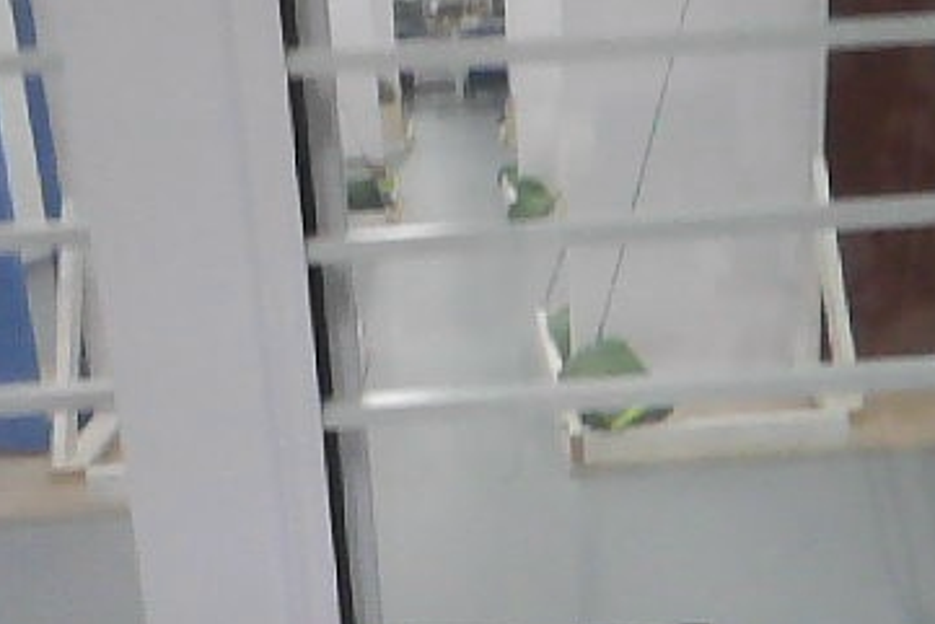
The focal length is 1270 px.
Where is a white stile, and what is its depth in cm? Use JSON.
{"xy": [180, 348], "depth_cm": 49.6}
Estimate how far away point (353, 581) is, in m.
0.545
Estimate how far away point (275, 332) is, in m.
0.494
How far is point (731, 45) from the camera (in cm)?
47.2
